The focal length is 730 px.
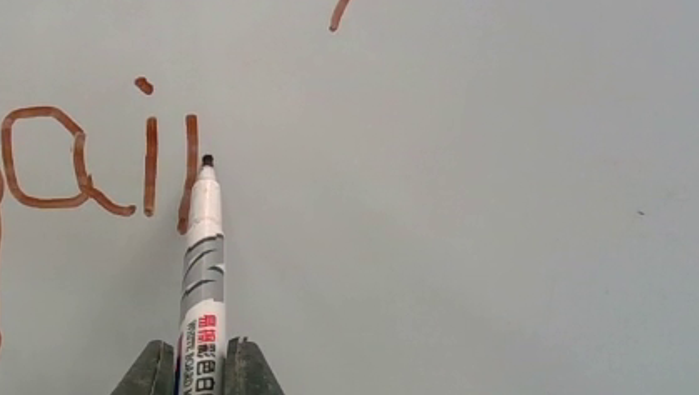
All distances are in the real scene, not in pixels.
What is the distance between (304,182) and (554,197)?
0.242ft

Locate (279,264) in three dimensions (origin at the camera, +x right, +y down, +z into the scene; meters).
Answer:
(-0.022, 0.021, 0.221)

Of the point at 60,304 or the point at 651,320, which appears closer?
the point at 60,304

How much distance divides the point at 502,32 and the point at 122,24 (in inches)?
3.92

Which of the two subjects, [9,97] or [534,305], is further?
[534,305]

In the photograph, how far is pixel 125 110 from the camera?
19.5cm

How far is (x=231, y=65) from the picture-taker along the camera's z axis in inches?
7.73

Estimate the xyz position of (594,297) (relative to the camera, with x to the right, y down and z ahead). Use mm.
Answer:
(76, 32, 240)

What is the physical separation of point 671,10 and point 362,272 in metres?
0.11

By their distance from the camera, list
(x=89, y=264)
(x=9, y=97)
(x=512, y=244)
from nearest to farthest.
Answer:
(x=9, y=97) < (x=89, y=264) < (x=512, y=244)

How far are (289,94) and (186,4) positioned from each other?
0.118 feet

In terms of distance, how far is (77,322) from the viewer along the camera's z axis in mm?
212

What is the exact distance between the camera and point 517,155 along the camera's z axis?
0.22 m

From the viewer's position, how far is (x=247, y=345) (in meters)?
0.14

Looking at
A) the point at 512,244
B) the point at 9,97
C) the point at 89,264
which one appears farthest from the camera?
the point at 512,244

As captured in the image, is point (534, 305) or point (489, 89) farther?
point (534, 305)

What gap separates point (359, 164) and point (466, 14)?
0.158 feet

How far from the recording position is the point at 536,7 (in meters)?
0.20

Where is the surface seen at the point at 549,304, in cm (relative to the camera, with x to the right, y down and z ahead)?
(6.2, 3.4, 23.9)

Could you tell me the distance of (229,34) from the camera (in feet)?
0.63

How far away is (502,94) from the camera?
0.687ft

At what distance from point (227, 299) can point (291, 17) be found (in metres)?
0.09

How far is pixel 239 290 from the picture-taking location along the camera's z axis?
223mm
